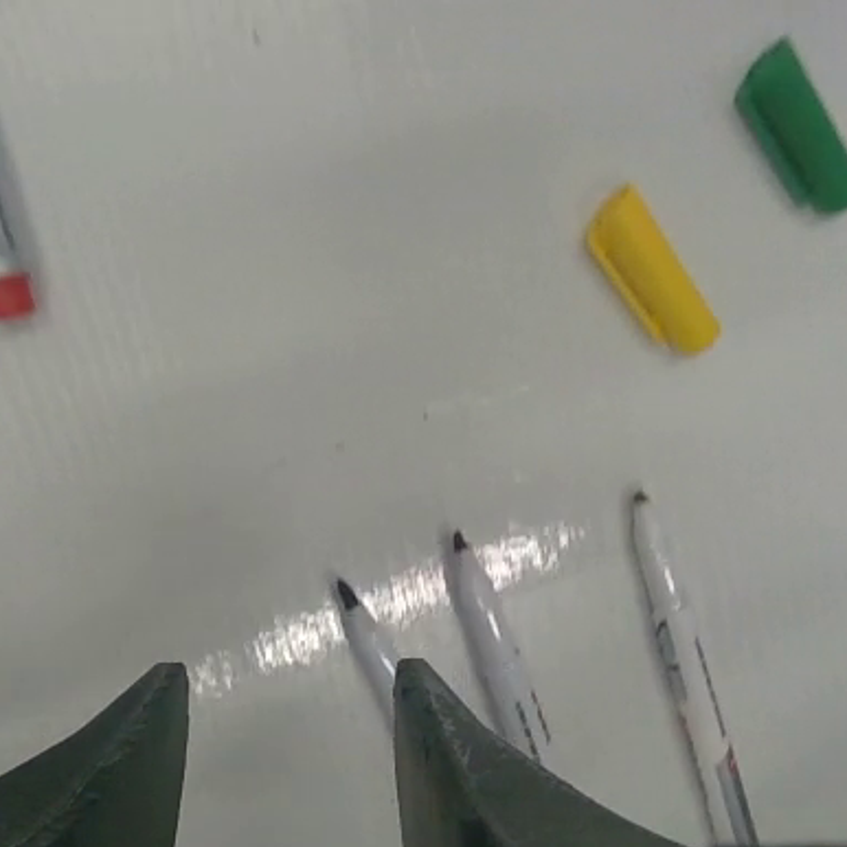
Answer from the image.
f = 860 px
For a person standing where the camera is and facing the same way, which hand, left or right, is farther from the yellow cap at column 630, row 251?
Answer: Left
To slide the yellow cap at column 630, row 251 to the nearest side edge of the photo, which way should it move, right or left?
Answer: Right
